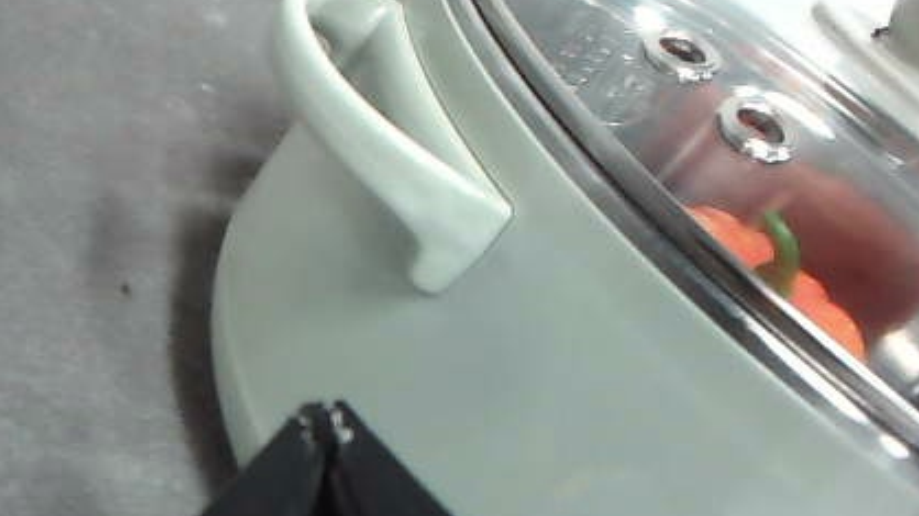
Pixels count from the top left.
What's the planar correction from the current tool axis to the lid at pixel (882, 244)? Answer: 15.2 centimeters to the right, then 2.7 centimeters down
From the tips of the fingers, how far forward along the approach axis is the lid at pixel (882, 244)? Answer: approximately 14.0 centimeters
